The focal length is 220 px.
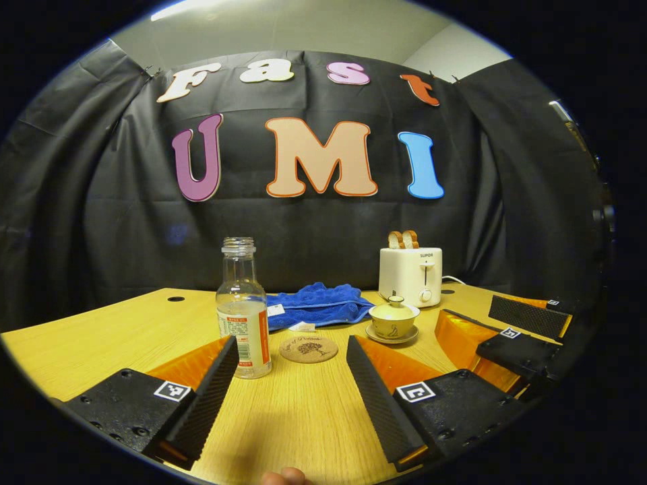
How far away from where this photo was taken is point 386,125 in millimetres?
655

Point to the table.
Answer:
(86, 337)

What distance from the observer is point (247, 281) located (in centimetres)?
21.6

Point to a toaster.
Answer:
(410, 275)

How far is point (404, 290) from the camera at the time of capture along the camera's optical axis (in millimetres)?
473

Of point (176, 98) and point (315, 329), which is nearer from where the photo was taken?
point (315, 329)

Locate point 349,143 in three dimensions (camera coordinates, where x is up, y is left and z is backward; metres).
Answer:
(0.362, -0.094, -0.631)

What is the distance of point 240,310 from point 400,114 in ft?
2.897

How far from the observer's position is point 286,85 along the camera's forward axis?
60.2 centimetres

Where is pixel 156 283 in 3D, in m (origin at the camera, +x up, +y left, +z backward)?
(-0.168, 0.597, -0.592)

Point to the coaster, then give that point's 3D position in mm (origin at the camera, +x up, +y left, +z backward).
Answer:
(307, 348), at (-190, 20, -303)

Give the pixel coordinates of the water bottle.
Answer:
(243, 312)

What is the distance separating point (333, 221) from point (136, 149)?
2.679 feet

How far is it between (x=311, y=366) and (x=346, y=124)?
754 millimetres

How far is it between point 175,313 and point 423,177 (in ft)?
2.944

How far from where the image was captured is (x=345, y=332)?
0.374m

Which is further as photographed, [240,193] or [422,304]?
[240,193]

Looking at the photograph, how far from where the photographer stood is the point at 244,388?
188 millimetres

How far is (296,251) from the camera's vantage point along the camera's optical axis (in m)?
0.649

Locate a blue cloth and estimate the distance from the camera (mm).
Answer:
(317, 305), 425 mm

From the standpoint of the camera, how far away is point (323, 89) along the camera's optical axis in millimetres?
615
